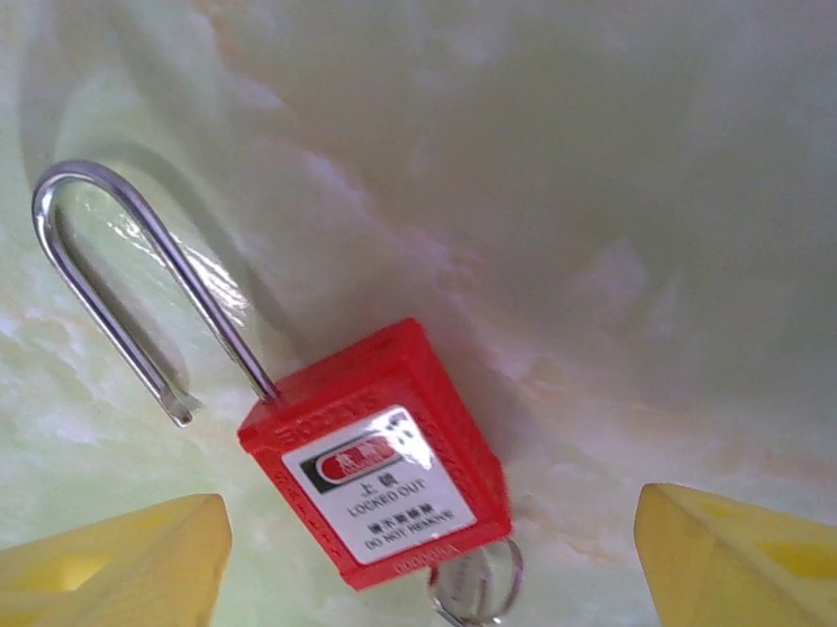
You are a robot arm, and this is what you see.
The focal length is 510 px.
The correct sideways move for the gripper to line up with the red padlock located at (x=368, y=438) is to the left.
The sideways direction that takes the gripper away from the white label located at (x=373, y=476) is right.
